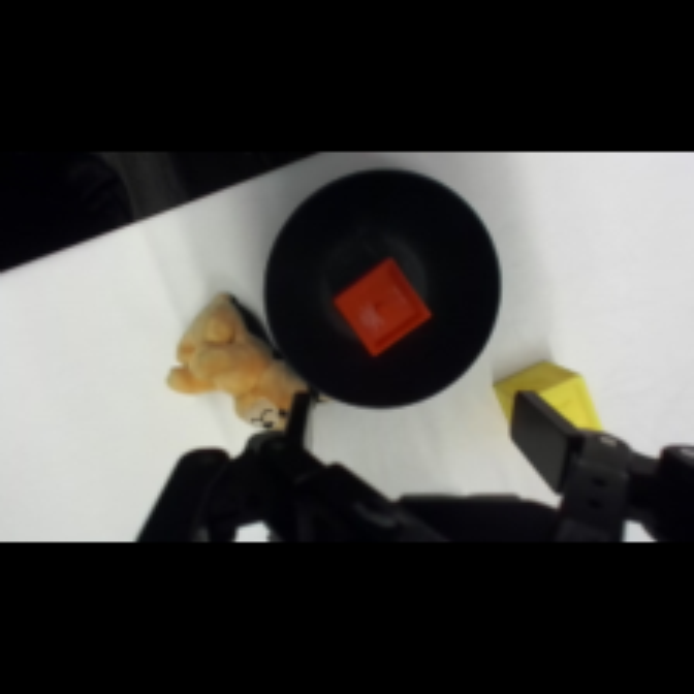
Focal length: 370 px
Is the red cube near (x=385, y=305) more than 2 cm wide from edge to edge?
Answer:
yes
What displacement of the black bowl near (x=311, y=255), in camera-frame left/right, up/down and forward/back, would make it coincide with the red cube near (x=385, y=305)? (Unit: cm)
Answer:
6.4 cm to the right; 4.1 cm down; 1.0 cm forward
